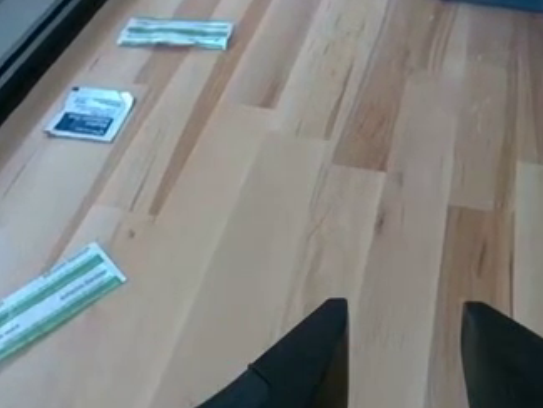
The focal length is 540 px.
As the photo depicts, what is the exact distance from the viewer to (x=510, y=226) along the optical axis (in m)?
0.329

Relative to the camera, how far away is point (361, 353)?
28.6cm

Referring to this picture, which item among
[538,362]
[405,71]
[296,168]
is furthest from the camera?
[405,71]

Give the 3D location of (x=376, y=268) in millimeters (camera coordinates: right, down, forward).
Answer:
(63, 39, 319)

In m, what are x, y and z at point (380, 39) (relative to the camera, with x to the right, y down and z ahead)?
(0.094, -0.142, 0.466)

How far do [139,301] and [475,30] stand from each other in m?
0.360

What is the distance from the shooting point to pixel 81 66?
0.470 m

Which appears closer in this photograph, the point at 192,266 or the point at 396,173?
the point at 192,266

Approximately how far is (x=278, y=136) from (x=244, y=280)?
122 millimetres

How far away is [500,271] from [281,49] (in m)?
0.265

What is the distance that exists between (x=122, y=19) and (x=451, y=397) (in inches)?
16.51

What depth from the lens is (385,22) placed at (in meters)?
0.482

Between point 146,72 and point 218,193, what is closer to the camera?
point 218,193

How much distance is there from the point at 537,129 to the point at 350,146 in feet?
0.467

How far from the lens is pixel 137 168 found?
392 mm

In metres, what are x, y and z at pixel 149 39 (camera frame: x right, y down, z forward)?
(-0.099, -0.137, 0.486)

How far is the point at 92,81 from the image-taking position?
1.497 ft

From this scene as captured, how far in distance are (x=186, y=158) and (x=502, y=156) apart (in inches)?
8.77

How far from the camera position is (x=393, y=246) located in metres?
0.329

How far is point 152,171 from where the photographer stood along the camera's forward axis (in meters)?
0.388

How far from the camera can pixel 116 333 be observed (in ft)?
1.021

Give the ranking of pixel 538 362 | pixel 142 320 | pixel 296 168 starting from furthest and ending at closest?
pixel 296 168
pixel 142 320
pixel 538 362

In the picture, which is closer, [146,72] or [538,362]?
[538,362]
